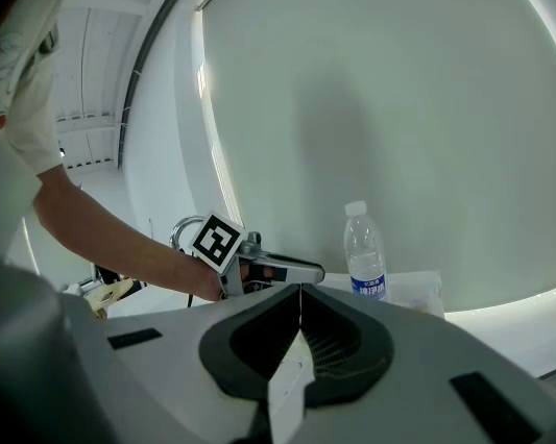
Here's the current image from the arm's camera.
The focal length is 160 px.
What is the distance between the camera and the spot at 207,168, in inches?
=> 27.5 inches from the camera.
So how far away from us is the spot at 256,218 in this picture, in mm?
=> About 730 millimeters from the camera.
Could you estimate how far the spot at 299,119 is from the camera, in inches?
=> Roughly 18.2 inches.
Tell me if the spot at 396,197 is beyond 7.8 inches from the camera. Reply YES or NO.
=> YES
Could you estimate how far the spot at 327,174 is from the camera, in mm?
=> 474 millimeters.
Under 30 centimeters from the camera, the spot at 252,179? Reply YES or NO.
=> NO
